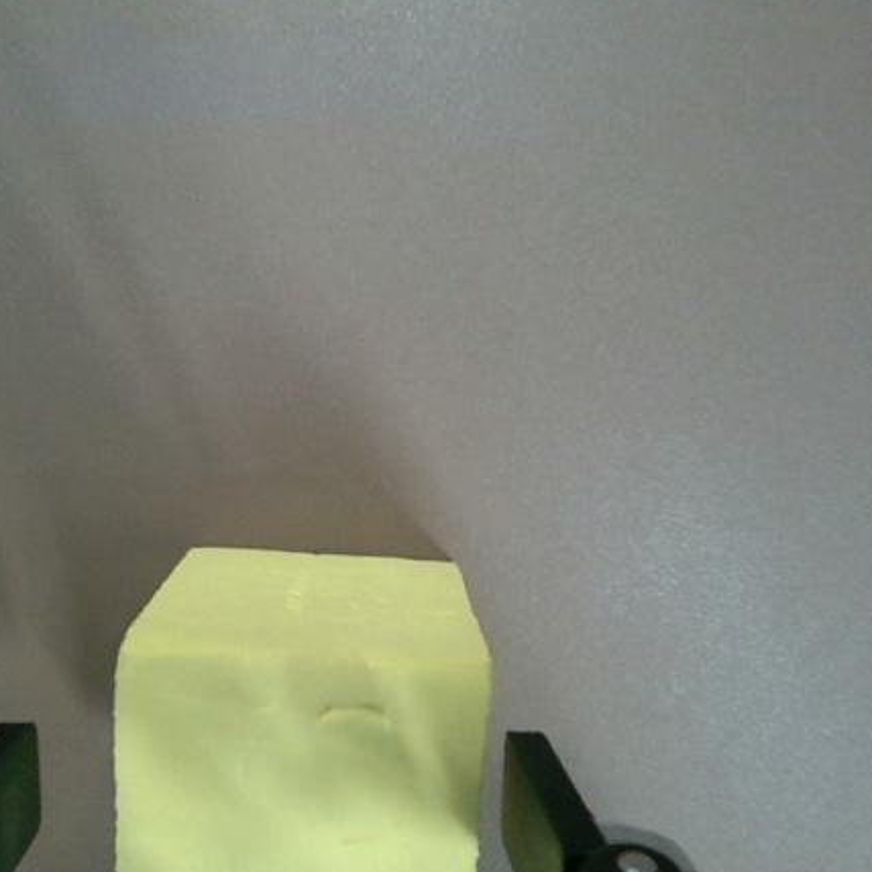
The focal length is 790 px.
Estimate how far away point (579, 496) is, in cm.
18.1
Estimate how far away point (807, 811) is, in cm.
19.3
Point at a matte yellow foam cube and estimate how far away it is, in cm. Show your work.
Pixel: (304, 695)
Opposite edges: (117, 749), (483, 749)
Apparent size = 483 − 117 = 366 px
Actual size ≈ 6.1 cm
Distance = focal length × actual size / apparent size = 790 × 6.1 / 366 = 13.2 cm
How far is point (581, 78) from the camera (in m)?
0.165
